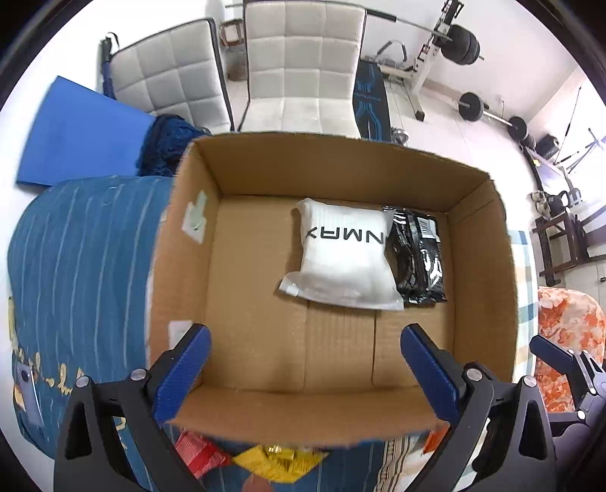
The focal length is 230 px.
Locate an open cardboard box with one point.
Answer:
(485, 273)

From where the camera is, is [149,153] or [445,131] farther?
[445,131]

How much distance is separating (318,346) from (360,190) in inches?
7.46

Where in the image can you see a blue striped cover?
[76,265]

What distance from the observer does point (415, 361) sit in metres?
0.091

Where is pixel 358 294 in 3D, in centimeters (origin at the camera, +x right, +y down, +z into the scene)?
(5.8, 3.7, 23.6)

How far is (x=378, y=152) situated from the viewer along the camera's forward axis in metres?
0.205

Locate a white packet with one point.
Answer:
[345, 254]

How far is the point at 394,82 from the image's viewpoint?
53.53 inches

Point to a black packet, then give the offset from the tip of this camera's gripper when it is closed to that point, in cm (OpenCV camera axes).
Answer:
(419, 254), offset (13.6, -4.1, 11.8)

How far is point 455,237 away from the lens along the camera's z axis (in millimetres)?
261

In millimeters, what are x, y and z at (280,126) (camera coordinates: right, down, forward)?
(-73, -436, 675)

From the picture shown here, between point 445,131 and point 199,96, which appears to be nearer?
point 199,96

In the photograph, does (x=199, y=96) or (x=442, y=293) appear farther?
(x=199, y=96)

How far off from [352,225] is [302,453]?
277 mm

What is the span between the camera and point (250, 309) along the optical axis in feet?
0.838

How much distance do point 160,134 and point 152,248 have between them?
1.726 feet

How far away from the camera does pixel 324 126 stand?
68.6cm

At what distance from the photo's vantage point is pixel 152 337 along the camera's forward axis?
0.145 meters

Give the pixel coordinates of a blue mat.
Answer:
(80, 133)

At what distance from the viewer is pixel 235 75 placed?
119.8 cm

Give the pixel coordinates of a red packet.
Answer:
[197,454]

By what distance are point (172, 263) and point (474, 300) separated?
1.053 feet
